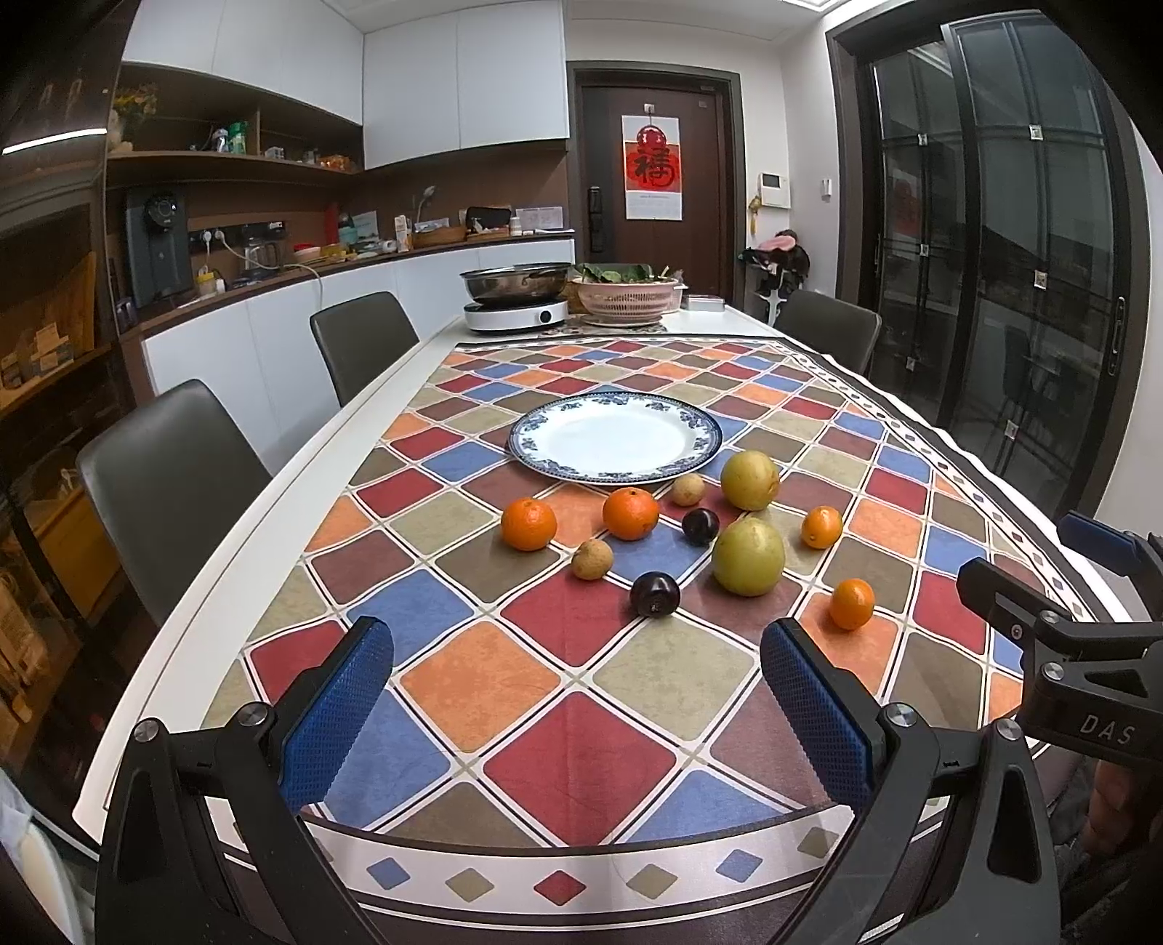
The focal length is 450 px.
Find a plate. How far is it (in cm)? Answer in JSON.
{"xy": [615, 448], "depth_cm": 44.3}
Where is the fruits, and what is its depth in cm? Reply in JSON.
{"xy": [749, 557], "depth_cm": 25.2}
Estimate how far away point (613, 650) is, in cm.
24.1
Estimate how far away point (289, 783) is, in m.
0.052
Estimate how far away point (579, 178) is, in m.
1.910
